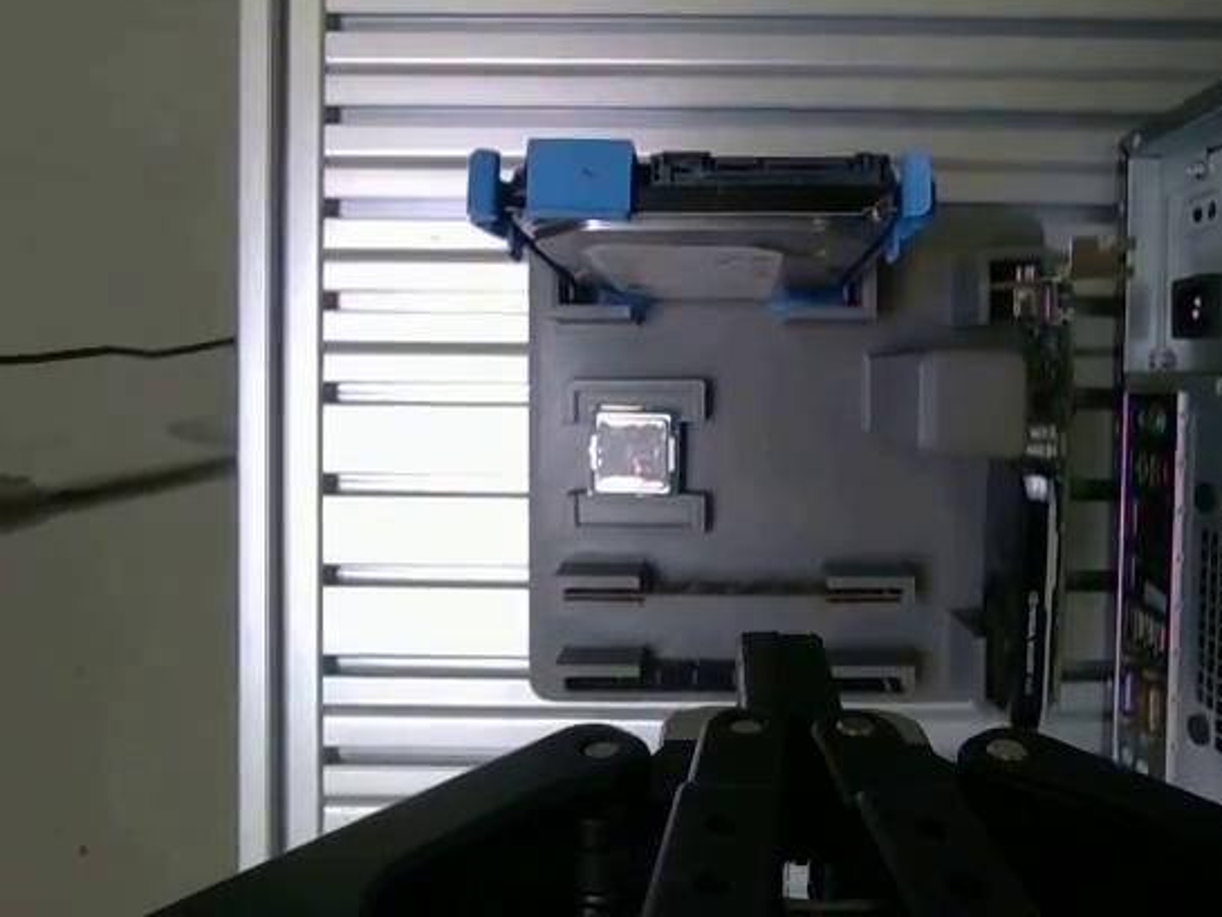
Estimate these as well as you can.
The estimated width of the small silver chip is 3.5 cm.
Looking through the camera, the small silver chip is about 36.0 cm away.
